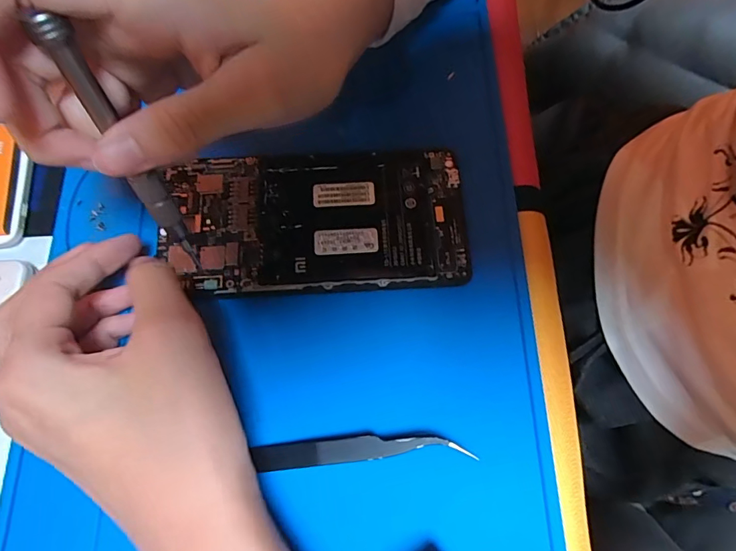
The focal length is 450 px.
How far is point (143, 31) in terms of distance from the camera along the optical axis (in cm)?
13.3

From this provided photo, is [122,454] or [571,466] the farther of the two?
[571,466]

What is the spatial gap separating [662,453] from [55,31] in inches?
17.05

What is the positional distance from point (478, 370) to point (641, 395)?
7.87 inches

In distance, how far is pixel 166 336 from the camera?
150 millimetres

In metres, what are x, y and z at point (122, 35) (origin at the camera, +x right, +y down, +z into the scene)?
(-0.073, -0.071, 0.134)

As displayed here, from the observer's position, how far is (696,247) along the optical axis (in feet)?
0.933

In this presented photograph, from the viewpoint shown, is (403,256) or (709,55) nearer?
(403,256)

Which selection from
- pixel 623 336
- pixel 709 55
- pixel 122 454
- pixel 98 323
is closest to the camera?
pixel 122 454

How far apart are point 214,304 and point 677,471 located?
37.1 cm

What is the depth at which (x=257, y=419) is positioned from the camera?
0.650 ft

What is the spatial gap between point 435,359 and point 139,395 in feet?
0.397

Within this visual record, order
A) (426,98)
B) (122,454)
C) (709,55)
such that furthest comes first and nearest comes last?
(709,55) → (426,98) → (122,454)

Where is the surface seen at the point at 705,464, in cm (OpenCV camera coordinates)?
(26.0, 14.6, 34.7)

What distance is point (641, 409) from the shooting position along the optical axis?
33.4cm

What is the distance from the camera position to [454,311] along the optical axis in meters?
0.211

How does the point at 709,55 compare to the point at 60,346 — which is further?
the point at 709,55

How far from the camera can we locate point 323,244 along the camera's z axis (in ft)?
0.711

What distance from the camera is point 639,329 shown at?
313 millimetres

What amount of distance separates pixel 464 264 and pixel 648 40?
485 millimetres

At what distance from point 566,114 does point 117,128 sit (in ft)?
1.421

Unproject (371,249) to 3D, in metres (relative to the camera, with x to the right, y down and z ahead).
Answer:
(0.001, -0.013, 0.216)

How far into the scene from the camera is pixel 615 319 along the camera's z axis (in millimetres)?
325
